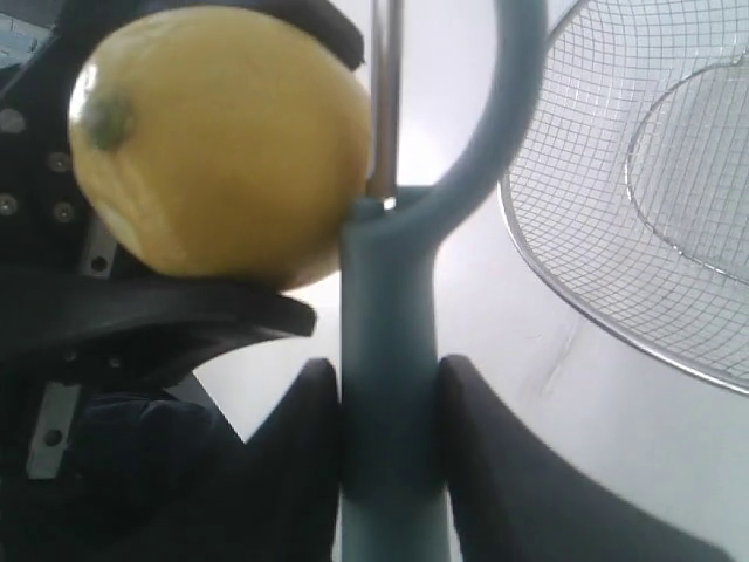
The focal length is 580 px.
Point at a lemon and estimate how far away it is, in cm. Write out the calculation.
Pixel: (222, 142)
Endpoints: (69, 144), (370, 144)
Size in the image = 370 - 69 = 301 px
Physical size ≈ 5.4 cm
Distance from the camera = focal length · physical size / size in the image = 580 · 5.4 / 301 = 10.4 cm
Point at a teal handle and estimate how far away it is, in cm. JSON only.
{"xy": [392, 353], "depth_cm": 10.1}
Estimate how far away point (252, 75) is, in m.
0.100
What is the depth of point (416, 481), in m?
0.100
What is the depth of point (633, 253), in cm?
32.9
